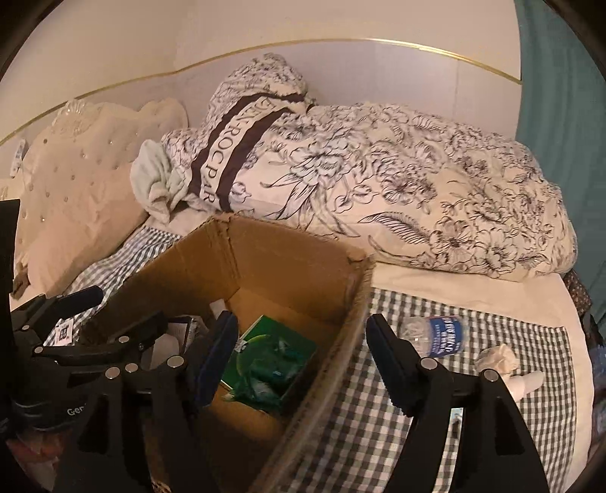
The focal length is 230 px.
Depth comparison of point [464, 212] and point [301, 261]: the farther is point [464, 212].
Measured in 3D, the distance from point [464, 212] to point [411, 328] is 266 millimetres.
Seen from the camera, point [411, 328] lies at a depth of 277 millimetres.
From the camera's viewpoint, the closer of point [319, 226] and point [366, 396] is point [366, 396].
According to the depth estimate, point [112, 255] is 465 millimetres from the camera.
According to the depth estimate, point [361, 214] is 398 millimetres from the camera.
